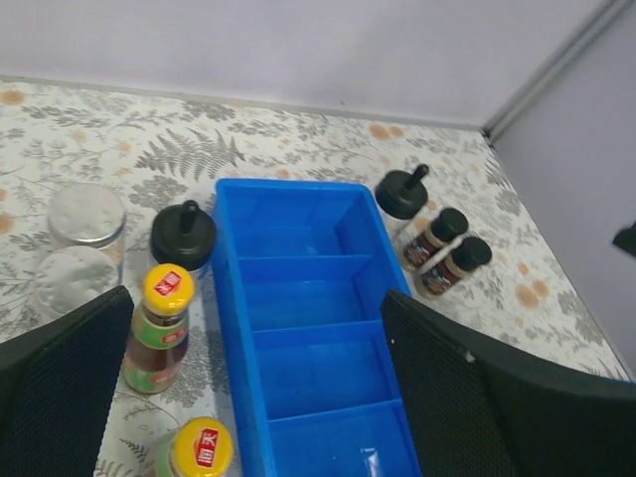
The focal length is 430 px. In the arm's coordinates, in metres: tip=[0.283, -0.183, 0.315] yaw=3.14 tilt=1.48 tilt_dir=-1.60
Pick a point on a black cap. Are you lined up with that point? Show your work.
Black cap: at (182, 242)
Where the gripper would land if lowered vertically: (165, 446)
Offset right in the picture ≈ -0.015 m, after correcting for the viewing angle (in raw pixels, the point is right of the landing spot)
Offset up in the picture ≈ 0.151 m
Picture right, in the arm's axes = (cos(yaw), sin(yaw)) = (cos(3.14), sin(3.14)) = (-1.000, 0.002)
Picture up, in the arm's axes = (-sin(yaw), cos(yaw)) = (-0.002, -1.000)
Move = offset right × picture right + offset up × picture up = -0.015 × (-1.000, 0.002) + 0.151 × (-0.002, -1.000) = (0.015, -0.151) m
Goal = tip + move = (0.283, -0.183) + (0.015, -0.151) = (0.298, -0.334) m
Distance to move = √(0.015² + (-0.151)²) = 0.152 m
Lined up (within 0.02 m)? 0.152 ≥ 0.02, so no
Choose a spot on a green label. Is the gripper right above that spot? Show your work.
Green label: at (158, 337)
Where the gripper would land if lowered vertically: (165, 446)
Offset right in the picture ≈ -0.025 m
Offset up in the picture ≈ 0.047 m
Picture right, in the arm's axes = (cos(yaw), sin(yaw)) = (cos(3.14), sin(3.14)) = (-1.000, 0.002)
Picture up, in the arm's axes = (-sin(yaw), cos(yaw)) = (-0.002, -1.000)
Move = offset right × picture right + offset up × picture up = -0.025 × (-1.000, 0.002) + 0.047 × (-0.002, -1.000) = (0.025, -0.047) m
Goal = tip + move = (0.283, -0.183) + (0.025, -0.047) = (0.308, -0.230) m
Distance to move = √(0.025² + (-0.047)²) = 0.053 m
Lined up (within 0.02 m)? 0.053 ≥ 0.02, so no
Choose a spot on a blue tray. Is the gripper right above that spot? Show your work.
Blue tray: at (307, 272)
Where the gripper would land if lowered vertically: (165, 446)
Offset right in the picture ≈ 0.142 m
Offset up in the picture ≈ 0.193 m
Picture right, in the arm's axes = (cos(yaw), sin(yaw)) = (cos(3.14), sin(3.14)) = (-1.000, 0.002)
Picture up, in the arm's axes = (-sin(yaw), cos(yaw)) = (-0.002, -1.000)
Move = offset right × picture right + offset up × picture up = 0.142 × (-1.000, 0.002) + 0.193 × (-0.002, -1.000) = (-0.142, -0.193) m
Goal = tip + move = (0.283, -0.183) + (-0.142, -0.193) = (0.141, -0.376) m
Distance to move = √((-0.142)² + (-0.193)²) = 0.240 m
Lined up (within 0.02 m)? 0.240 ≥ 0.02, so no
